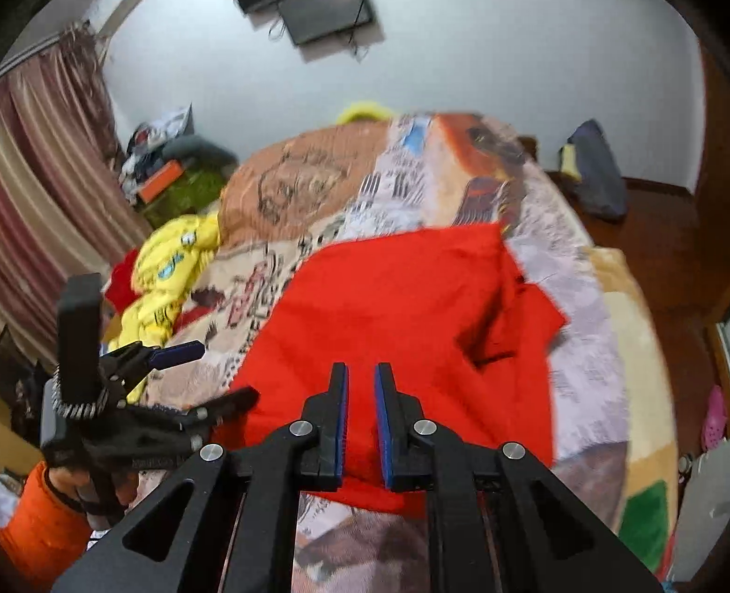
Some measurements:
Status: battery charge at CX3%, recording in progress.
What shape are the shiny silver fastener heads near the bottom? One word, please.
Round

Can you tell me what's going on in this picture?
A red piece of fabric lies partly folded on a bed with a patterned cover, with black gripper jaws in front and another hand-held gripper at the left.

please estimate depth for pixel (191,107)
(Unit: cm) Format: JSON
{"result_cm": 125.2}

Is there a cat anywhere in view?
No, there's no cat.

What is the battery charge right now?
CX3%

